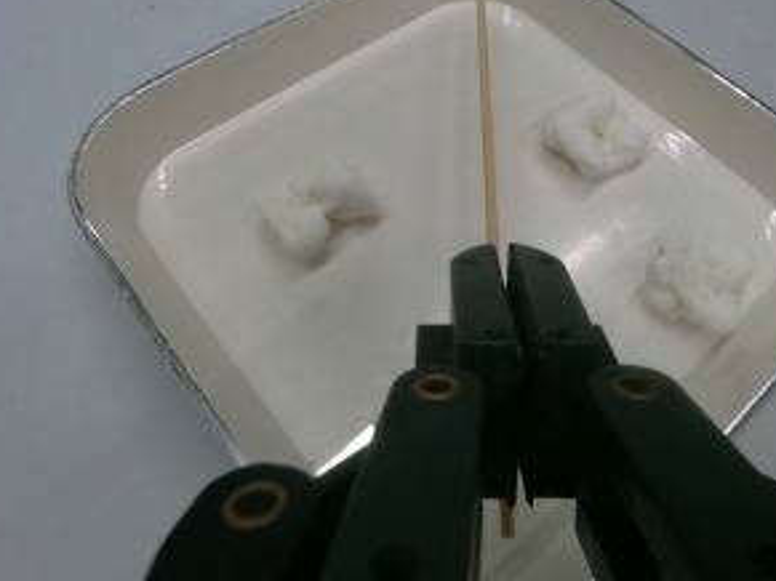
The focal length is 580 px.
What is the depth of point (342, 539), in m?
0.050
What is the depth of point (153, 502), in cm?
11.7
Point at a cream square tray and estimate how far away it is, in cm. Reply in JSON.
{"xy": [345, 81], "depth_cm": 17.1}
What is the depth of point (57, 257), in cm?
14.2
